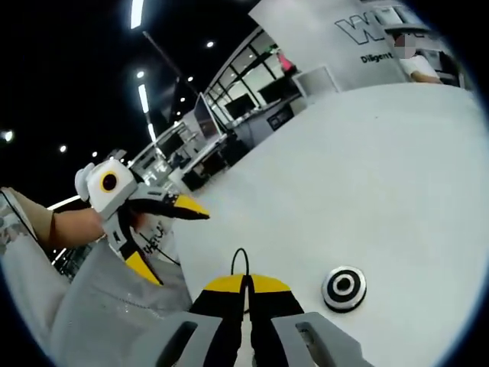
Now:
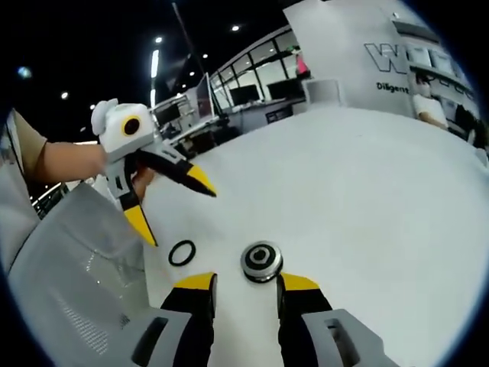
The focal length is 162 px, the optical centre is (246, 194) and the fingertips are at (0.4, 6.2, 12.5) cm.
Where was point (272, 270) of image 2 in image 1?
[359, 296]
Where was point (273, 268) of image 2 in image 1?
[360, 296]
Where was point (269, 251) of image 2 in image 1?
[353, 278]
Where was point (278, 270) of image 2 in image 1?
[363, 293]
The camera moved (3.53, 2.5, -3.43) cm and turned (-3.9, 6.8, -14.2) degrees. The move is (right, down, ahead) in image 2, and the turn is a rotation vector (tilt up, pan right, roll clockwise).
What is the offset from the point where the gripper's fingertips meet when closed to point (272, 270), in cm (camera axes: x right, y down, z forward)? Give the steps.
Match in image 1: (359, 296)
Lens distortion: too large to triangulate
Estimated depth ~ 13.9 cm
Right of the camera ~ 2.5 cm
Down from the camera ~ 7.2 cm
From the fingertips = (right, down, depth) - fingertips = (2.5, 7.2, 13.9) - (0.4, 6.2, 12.5) = (2.1, 1.0, 1.4) cm
Would closing now pinch that exact spot? maybe
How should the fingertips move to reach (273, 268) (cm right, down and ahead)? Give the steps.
Match in image 1: (360, 296)
Lens distortion: too large to triangulate
Estimated depth ~ 13.9 cm
Right of the camera ~ 2.5 cm
Down from the camera ~ 7.0 cm
From the fingertips = (right, down, depth) - fingertips = (2.5, 7.0, 13.9) - (0.4, 6.2, 12.5) = (2.1, 0.8, 1.4) cm
Would closing now pinch that exact spot? maybe
